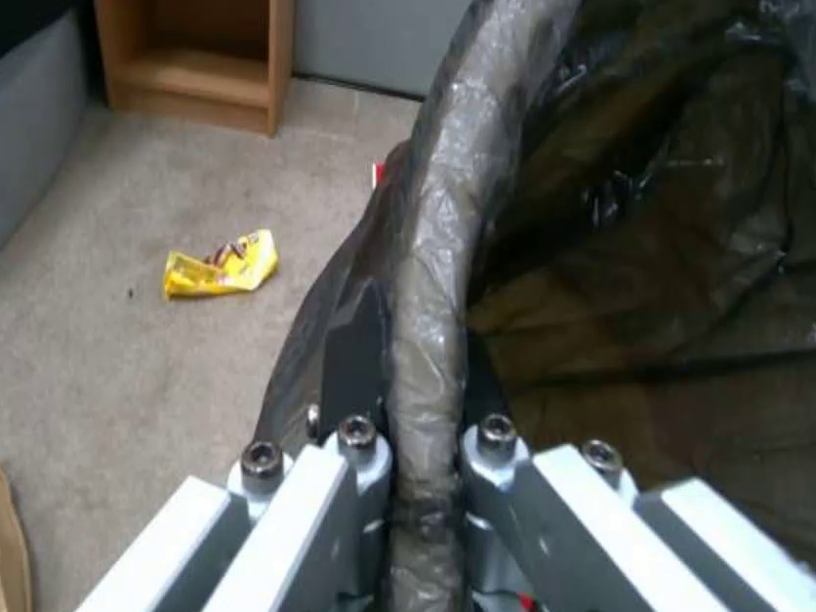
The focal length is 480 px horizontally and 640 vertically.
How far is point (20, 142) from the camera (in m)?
0.78
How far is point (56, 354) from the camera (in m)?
0.66
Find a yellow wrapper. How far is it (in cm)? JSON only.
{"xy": [243, 264], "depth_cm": 79.3}
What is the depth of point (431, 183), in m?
0.12
